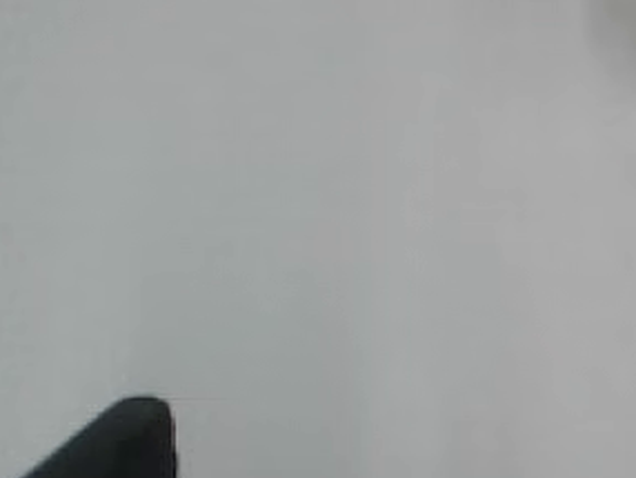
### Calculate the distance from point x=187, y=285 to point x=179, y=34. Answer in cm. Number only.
12.0

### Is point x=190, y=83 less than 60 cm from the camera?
Yes.

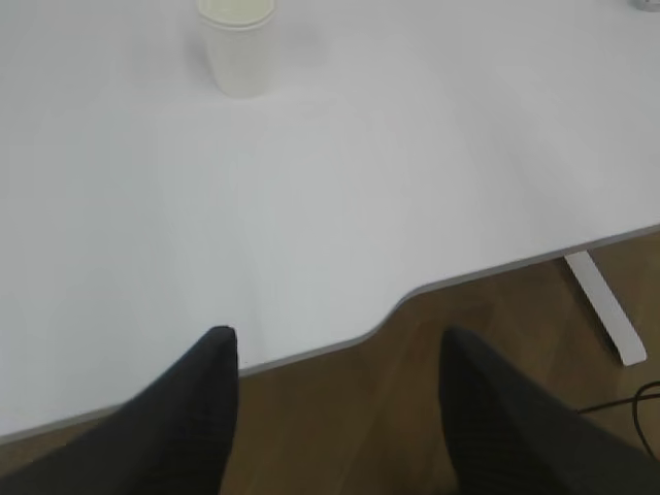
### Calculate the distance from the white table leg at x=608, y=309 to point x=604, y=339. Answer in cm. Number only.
7.1

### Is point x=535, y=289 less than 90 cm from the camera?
No.

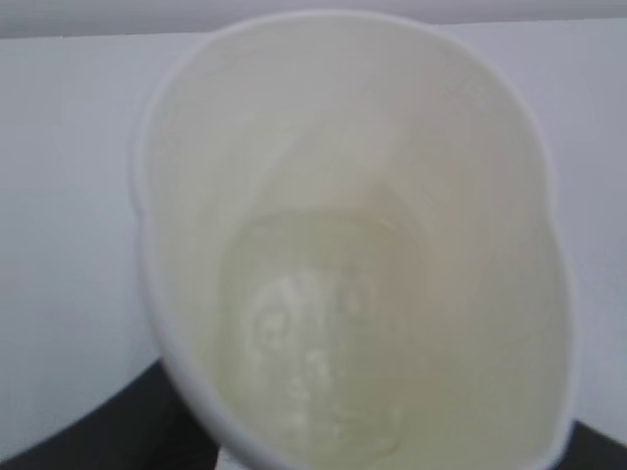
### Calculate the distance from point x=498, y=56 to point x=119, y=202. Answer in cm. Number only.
31.8

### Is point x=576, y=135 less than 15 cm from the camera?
No.

